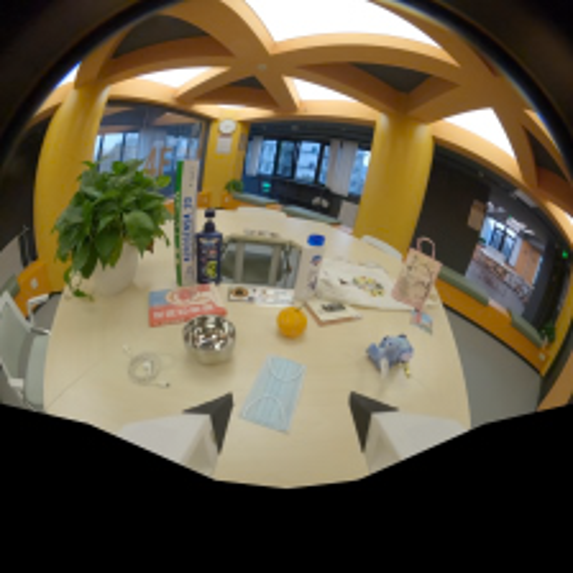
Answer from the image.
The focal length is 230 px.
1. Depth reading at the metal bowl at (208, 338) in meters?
I'd say 0.463 m.
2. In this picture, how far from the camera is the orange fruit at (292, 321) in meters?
Looks like 0.522 m.
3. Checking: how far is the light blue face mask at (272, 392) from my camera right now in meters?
The light blue face mask at (272, 392) sits about 0.394 m away.
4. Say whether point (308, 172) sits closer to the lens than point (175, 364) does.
no
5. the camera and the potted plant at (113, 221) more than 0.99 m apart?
no
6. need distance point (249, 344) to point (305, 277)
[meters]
About 0.271 m apart.
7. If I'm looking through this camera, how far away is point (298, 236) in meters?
I'd say 1.291 m.
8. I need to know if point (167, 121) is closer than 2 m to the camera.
no
